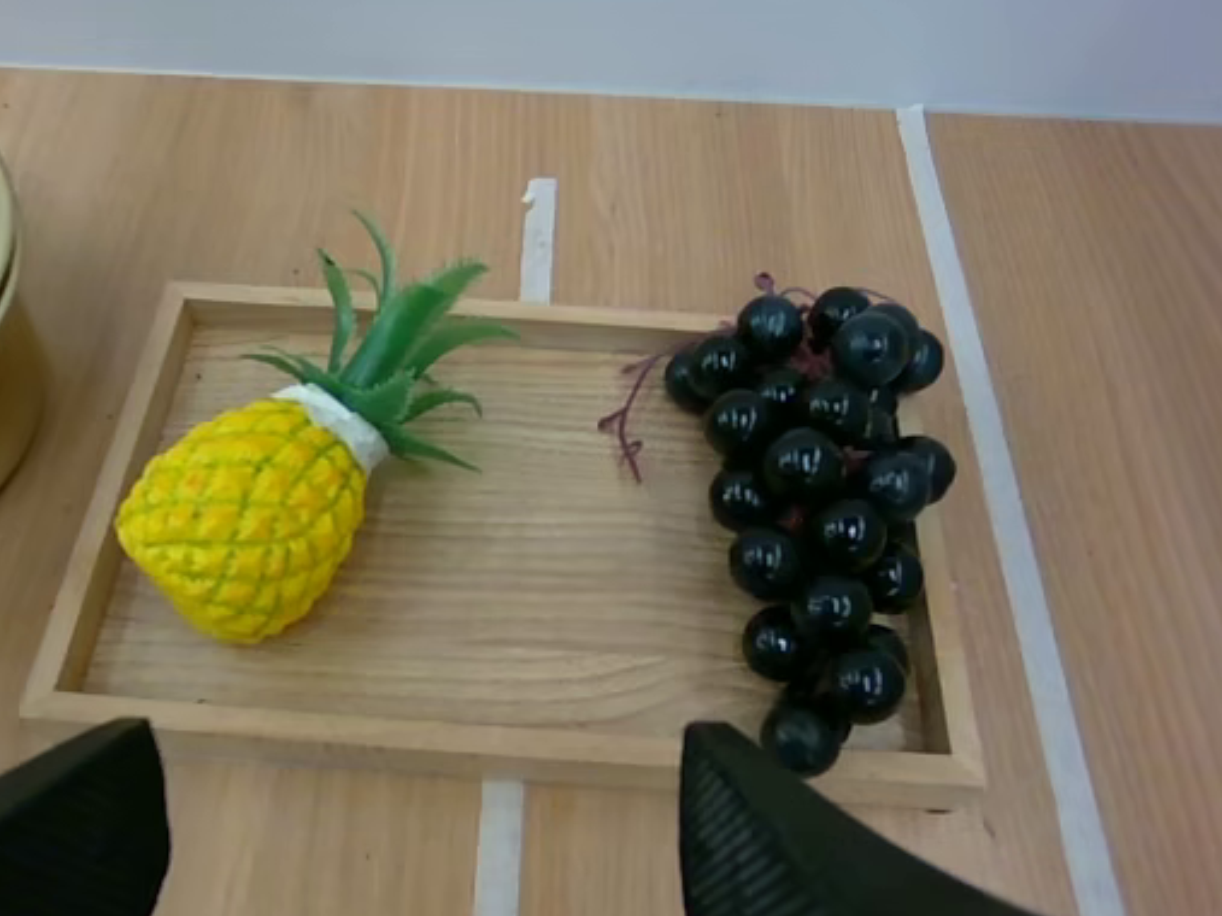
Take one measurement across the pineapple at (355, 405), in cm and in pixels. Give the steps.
Actual size ≈ 12.4 cm
Edges: (186, 616), (470, 263)
Apparent size = sqrt((470 - 186)^2 + (616 - 263)^2) = 453 px
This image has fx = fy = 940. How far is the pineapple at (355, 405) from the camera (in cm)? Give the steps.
Depth = focal length * actual size / apparent size = 940 * 12.4 / 453 = 25.7 cm
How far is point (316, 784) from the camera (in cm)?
26.7
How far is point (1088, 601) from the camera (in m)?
0.299
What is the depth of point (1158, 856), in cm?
26.0
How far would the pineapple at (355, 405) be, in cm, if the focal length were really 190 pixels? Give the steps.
Depth = focal length * actual size / apparent size = 190 * 12.4 / 453 = 5.2 cm
